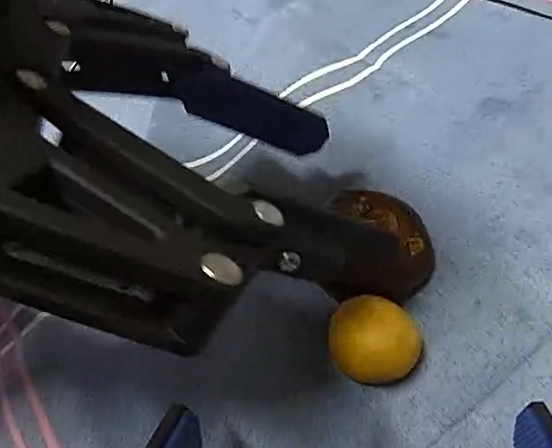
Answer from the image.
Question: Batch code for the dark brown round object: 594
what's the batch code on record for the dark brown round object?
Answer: Its batch code is 594.

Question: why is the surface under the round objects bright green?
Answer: It isn't green, the surface is a greyish blue.

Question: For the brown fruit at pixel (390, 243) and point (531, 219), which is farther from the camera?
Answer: point (531, 219)

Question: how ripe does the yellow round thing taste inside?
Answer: Can't tell from a photo.

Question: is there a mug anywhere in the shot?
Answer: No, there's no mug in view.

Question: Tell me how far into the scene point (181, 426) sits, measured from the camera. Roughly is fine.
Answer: ~106 mm

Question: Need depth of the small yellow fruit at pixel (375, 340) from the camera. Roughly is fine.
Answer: ~147 mm

